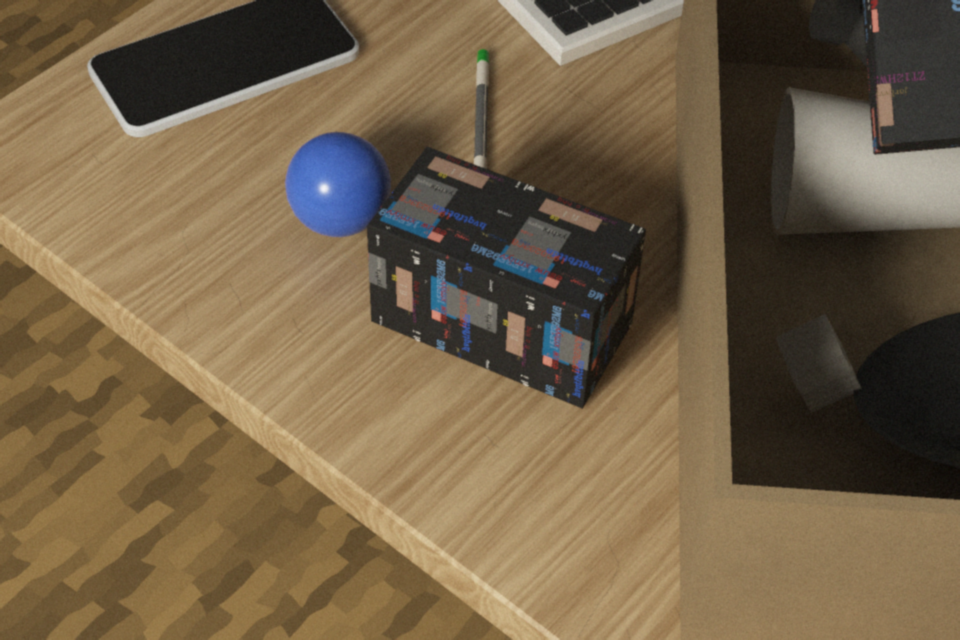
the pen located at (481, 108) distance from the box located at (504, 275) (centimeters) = 20
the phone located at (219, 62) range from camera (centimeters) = 98
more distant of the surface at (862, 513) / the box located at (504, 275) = box located at (504, 275)
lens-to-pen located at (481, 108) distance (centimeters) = 97
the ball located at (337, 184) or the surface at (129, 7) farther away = surface at (129, 7)
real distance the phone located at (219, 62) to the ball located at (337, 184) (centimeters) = 16
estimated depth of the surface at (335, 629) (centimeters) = 173
